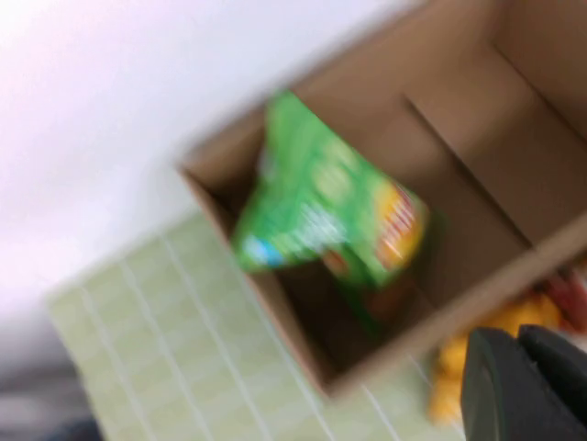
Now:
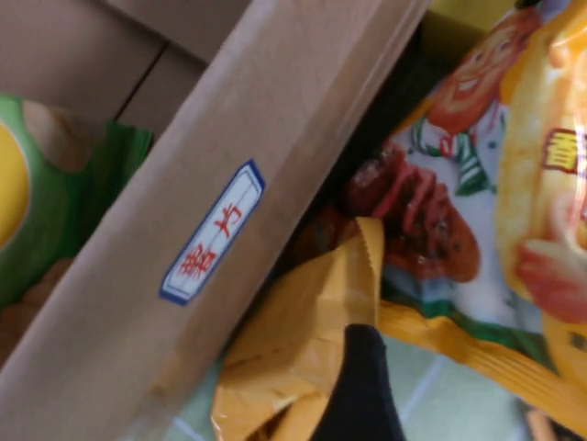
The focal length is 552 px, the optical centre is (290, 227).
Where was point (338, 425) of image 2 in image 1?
on the gripper
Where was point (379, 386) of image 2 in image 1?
on the gripper
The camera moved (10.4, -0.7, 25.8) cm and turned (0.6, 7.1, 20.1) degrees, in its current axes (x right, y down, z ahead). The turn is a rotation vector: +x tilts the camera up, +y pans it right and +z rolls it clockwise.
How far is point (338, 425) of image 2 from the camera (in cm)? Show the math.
In image 1: it moves with the camera, so can't triangulate
Depth ≈ 7.5 cm
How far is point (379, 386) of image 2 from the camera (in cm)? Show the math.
In image 1: it moves with the camera, so can't triangulate
Depth ≈ 8.4 cm
